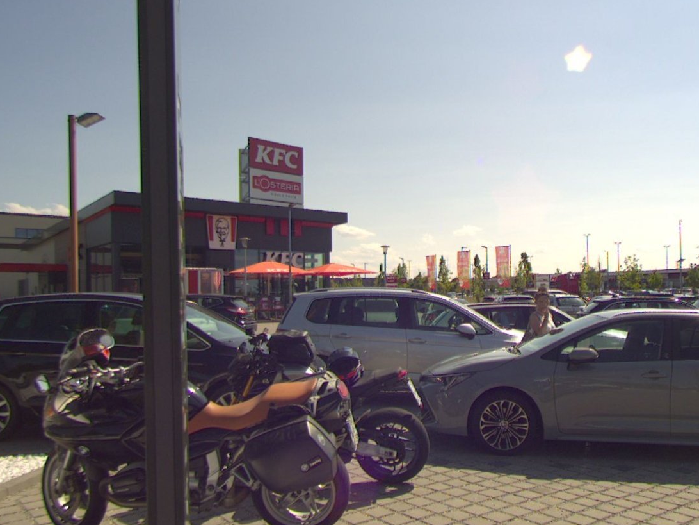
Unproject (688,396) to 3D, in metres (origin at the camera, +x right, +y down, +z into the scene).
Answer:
(3.19, 1.21, 5.72)

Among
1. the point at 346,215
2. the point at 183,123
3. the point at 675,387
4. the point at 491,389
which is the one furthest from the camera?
the point at 346,215

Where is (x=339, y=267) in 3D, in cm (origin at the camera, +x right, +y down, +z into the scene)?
(-52, 30, 3770)

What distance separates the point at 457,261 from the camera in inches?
2774

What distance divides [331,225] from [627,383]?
37.9m

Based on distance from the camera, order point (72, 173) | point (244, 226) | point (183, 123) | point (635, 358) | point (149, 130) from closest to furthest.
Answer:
point (149, 130), point (183, 123), point (635, 358), point (72, 173), point (244, 226)

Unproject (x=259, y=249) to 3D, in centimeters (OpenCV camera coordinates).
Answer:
(-554, -73, 4032)

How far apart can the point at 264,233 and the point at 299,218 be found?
2430 millimetres

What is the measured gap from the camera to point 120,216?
35.4 meters

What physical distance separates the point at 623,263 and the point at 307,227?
992 inches

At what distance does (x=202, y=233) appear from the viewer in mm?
38173

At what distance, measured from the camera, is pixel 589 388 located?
233 inches

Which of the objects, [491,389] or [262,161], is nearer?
[491,389]

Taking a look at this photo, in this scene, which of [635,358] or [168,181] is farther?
[635,358]

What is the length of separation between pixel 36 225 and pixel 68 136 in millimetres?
56603

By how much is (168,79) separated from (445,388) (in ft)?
15.4

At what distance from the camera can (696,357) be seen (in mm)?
5802

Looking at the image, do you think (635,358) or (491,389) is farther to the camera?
(635,358)

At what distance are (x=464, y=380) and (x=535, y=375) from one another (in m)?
0.70

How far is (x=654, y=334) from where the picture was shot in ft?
22.3

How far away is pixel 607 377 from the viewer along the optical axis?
590 centimetres

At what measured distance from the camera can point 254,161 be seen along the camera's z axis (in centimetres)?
7673

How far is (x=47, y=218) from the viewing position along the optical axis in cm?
6823
